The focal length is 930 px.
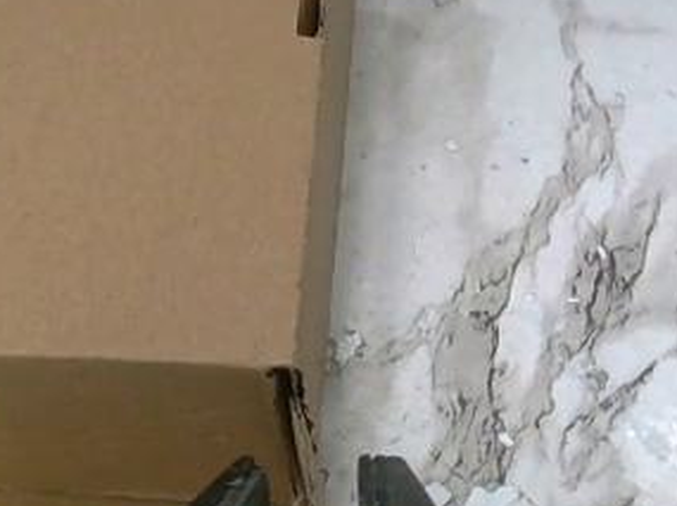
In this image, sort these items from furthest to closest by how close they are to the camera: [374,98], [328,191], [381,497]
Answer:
1. [374,98]
2. [328,191]
3. [381,497]

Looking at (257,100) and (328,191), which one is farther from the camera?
(328,191)

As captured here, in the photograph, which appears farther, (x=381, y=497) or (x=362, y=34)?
(x=362, y=34)

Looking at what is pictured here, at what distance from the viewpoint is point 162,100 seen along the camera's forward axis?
15.5cm

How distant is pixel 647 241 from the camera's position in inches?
8.36

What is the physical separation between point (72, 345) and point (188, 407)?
2.1 cm

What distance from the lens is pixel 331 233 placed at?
195 mm

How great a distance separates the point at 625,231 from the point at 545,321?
31 millimetres

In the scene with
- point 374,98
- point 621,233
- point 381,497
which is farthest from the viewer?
point 374,98

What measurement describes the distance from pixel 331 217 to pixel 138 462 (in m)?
0.063

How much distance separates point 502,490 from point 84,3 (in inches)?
4.70

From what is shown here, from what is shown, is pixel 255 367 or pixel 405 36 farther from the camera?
pixel 405 36

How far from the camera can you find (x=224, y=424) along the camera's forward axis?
147mm

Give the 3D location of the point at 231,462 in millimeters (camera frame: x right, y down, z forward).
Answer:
(-19, 36, 160)

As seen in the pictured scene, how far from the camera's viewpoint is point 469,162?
0.224 m

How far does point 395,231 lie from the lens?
0.215 m

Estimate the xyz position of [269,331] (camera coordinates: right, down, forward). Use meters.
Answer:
(-0.010, 0.011, 0.134)

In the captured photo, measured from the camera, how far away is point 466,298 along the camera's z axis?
20.6 centimetres

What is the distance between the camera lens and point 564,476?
184mm

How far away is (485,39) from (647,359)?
0.309 ft

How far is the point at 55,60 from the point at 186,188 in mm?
35

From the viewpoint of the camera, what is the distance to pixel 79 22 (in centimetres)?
16.3

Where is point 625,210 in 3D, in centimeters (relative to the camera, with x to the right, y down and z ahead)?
(6.7, -1.0, 21.7)
